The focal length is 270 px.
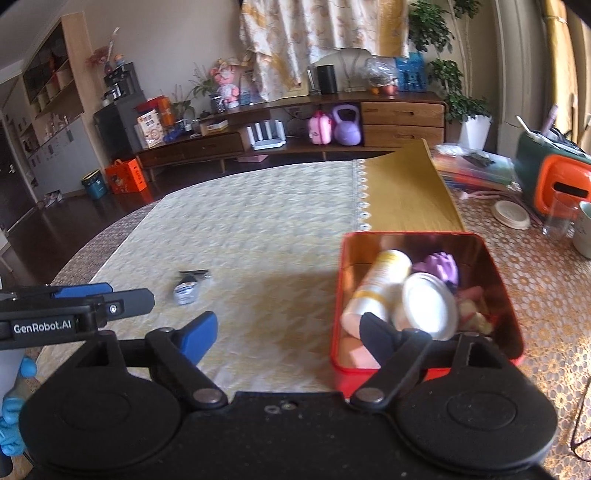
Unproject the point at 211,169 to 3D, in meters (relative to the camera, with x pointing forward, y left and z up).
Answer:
(2.145, 0.655, 0.681)

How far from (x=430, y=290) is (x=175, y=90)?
8.437 feet

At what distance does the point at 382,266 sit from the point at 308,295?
0.105m

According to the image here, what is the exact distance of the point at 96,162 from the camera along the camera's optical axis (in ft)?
7.901

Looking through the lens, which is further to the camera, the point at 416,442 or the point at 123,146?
the point at 123,146

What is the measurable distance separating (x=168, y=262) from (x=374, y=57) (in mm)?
1711

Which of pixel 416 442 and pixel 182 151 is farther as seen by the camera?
pixel 182 151

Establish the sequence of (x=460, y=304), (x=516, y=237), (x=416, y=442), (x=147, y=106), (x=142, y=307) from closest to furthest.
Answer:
1. (x=416, y=442)
2. (x=142, y=307)
3. (x=460, y=304)
4. (x=516, y=237)
5. (x=147, y=106)

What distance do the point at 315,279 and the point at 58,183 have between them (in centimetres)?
446.3

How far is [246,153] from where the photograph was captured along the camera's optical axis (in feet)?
6.180

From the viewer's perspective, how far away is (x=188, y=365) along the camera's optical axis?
67 mm

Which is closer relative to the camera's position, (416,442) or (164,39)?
(416,442)

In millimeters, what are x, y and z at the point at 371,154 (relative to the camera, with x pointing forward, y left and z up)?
(1599, -505, 613)

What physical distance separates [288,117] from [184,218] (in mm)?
1651

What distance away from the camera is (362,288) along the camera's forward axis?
27.9 centimetres

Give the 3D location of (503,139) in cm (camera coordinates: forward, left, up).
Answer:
(119.3, -129.3, 68.4)

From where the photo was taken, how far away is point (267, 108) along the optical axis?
1.653 meters

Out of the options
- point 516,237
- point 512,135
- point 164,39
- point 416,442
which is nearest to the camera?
point 416,442

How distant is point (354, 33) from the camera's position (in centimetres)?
124.6

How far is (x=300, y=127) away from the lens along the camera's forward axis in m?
1.910

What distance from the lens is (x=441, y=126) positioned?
130.9 cm

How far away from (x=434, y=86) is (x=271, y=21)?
3.810 ft

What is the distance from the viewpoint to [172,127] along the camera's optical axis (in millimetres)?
2146
